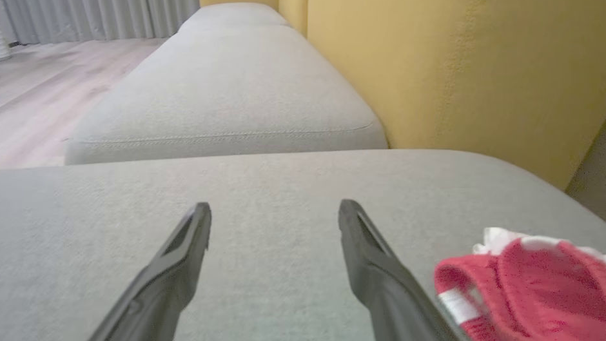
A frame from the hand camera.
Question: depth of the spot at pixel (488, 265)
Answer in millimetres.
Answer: 190

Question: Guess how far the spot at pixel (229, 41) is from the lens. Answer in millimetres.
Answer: 962

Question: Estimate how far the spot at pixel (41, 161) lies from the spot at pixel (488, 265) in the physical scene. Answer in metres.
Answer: 1.353

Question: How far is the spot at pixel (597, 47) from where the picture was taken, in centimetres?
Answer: 44.5

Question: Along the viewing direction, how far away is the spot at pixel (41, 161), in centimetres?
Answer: 104.3

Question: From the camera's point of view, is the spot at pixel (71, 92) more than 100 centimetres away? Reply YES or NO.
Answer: YES.

